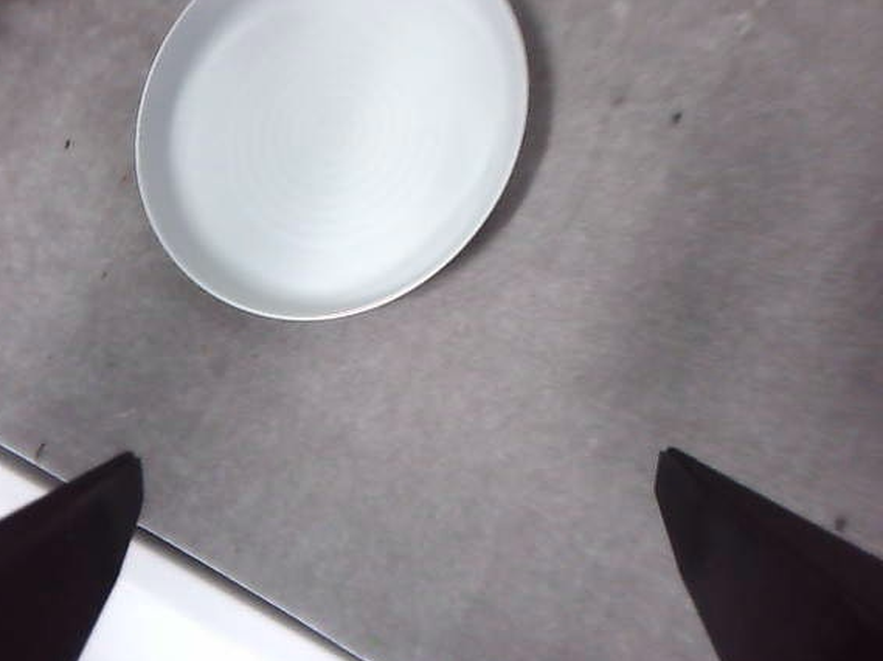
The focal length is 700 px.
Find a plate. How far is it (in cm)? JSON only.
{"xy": [332, 112], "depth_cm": 32.8}
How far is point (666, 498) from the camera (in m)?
0.118
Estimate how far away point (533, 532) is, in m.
0.277
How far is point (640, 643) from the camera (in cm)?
26.1
